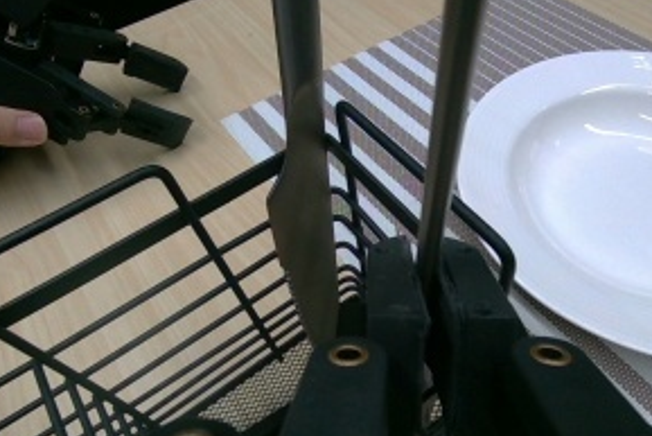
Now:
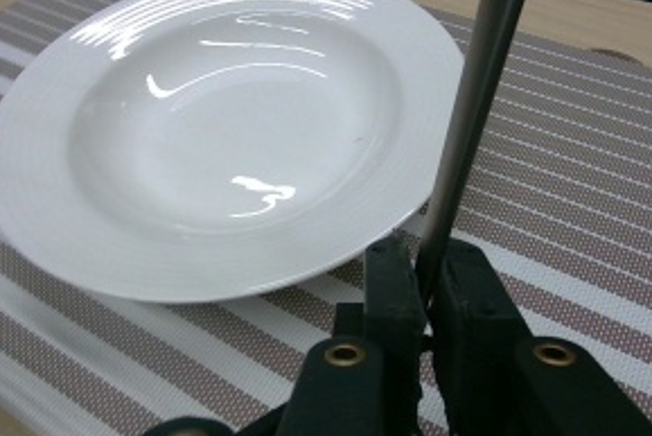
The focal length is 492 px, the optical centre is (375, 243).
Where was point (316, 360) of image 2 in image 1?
on the gripper
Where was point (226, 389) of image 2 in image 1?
hidden
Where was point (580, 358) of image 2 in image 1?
on the gripper
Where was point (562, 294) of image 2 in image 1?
out of view
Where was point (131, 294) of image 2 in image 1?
[595, 329]
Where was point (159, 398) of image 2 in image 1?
hidden
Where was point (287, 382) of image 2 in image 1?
out of view
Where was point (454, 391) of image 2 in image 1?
on the gripper
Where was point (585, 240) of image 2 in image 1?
out of view
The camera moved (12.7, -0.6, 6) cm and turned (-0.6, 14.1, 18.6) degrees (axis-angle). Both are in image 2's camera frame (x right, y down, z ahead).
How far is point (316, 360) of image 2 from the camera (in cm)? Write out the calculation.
In image 1: it moves with the camera, so can't triangulate
Depth ≈ 6.8 cm
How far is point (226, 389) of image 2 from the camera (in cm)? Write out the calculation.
In image 1: hidden, so can't triangulate
Depth ≈ 18.0 cm
